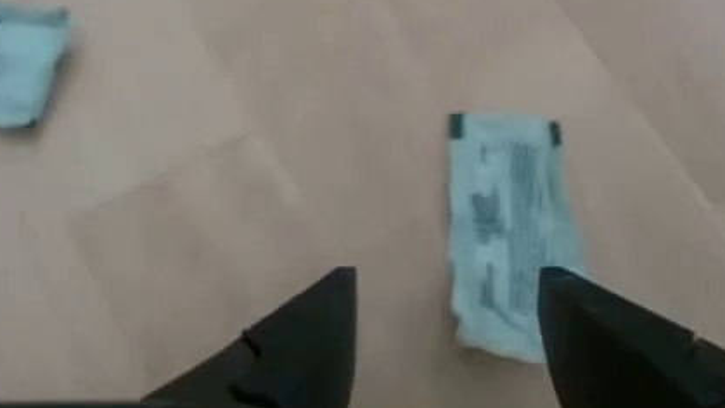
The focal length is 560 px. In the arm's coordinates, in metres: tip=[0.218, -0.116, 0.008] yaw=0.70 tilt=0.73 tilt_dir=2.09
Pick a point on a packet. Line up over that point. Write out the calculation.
Packet: at (509, 232)
Spot straight below the gripper: (423, 307)
Offset right in the image ≈ 0.021 m
Offset up in the image ≈ 0.019 m
Image right, in the arm's axes = (cos(yaw), sin(yaw)) = (cos(0.70), sin(0.70)) = (0.765, 0.644)
Image up, in the arm's axes = (-sin(yaw), cos(yaw)) = (-0.644, 0.765)
Move = offset right × image right + offset up × image up = 0.021 × (0.765, 0.644) + 0.019 × (-0.644, 0.765) = (0.004, 0.028) m
Goal = tip + move = (0.218, -0.116) + (0.004, 0.028) = (0.222, -0.088) m
Distance to move = √(0.004² + 0.028²) = 0.028 m
Lined up to begin with (within 0.02 m)? 0.028 ≥ 0.02, so no
